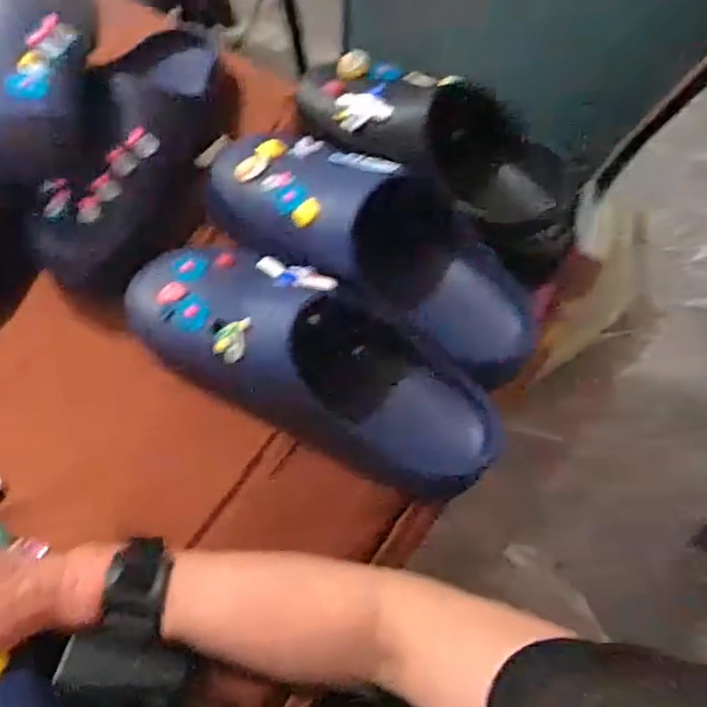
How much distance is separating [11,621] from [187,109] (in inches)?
17.66

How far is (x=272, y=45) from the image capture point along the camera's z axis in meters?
1.108

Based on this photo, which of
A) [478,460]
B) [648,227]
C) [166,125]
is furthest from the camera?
[648,227]

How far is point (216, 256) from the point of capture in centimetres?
47.5

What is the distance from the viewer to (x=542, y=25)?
48.5 cm

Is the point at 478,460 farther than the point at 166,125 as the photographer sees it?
No

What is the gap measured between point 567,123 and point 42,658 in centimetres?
51.3

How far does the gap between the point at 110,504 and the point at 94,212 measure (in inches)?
8.93

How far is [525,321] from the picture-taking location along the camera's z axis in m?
0.489

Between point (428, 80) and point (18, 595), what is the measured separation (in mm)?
500

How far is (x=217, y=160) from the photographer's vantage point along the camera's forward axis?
530 mm

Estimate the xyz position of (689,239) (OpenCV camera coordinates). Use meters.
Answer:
(0.584, -0.198, 1.152)

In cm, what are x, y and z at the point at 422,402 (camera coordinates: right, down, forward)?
(5.0, 3.6, 47.4)

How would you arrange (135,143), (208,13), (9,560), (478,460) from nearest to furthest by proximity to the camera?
(9,560) < (478,460) < (135,143) < (208,13)

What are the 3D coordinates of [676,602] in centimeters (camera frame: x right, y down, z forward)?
(54.9, 42.5, 110.5)

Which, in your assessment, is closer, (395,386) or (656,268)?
(395,386)

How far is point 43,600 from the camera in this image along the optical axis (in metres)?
0.355

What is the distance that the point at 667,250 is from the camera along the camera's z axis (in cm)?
117.9

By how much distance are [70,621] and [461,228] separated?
0.391 m

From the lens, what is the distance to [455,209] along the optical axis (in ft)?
1.696

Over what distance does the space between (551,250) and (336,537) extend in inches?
11.59

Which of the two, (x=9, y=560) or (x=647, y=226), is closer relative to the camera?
(x=9, y=560)

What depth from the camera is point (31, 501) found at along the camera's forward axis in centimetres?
45.9
